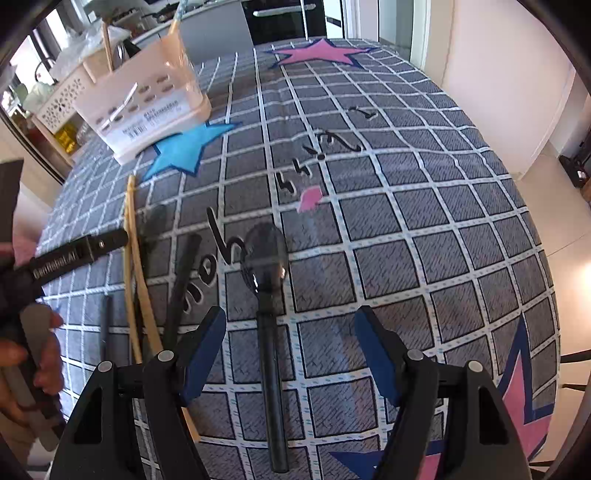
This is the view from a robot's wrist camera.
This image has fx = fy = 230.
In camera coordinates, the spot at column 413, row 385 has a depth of 0.06 m.
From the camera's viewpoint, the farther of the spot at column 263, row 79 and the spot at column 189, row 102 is the spot at column 263, row 79.
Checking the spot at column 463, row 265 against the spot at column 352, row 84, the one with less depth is the spot at column 463, row 265.
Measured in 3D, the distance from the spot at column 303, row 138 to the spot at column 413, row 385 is 0.20 m.
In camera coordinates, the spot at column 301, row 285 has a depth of 0.14 m.
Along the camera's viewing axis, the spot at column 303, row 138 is 0.19 m out.
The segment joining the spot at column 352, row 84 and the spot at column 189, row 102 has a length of 0.21 m.
